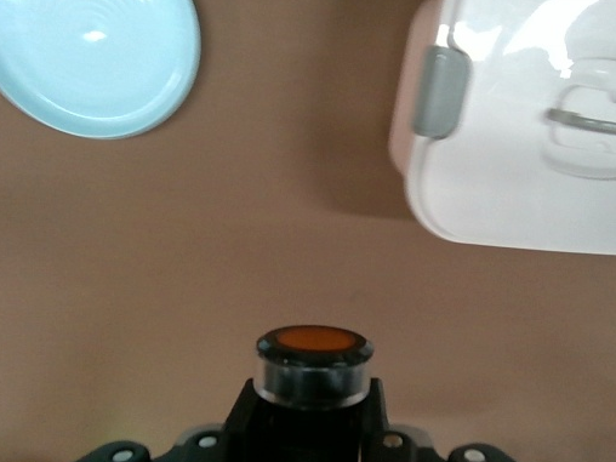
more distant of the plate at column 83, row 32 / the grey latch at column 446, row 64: The plate.
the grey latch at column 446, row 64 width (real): 3.4 centimeters.
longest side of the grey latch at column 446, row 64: 6.3 centimeters.
